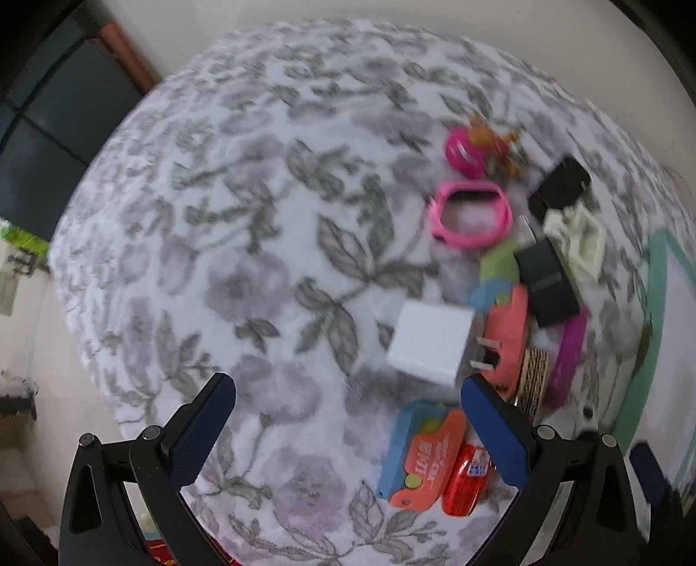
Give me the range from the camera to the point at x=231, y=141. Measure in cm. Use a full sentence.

The range from the camera to the point at x=231, y=141 is 22.7 cm.

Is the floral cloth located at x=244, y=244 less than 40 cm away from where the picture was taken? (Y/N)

Y

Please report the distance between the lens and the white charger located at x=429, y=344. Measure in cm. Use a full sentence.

Relative to the camera, the white charger located at x=429, y=344 sits at a depth of 13.1 cm.

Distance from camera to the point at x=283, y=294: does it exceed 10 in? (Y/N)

N

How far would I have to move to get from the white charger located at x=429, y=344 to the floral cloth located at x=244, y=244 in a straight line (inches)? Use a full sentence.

The distance from the white charger located at x=429, y=344 to the floral cloth located at x=244, y=244 is 6.0 in.

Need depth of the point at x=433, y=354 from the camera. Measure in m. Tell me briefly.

The depth of the point at x=433, y=354 is 0.128 m.

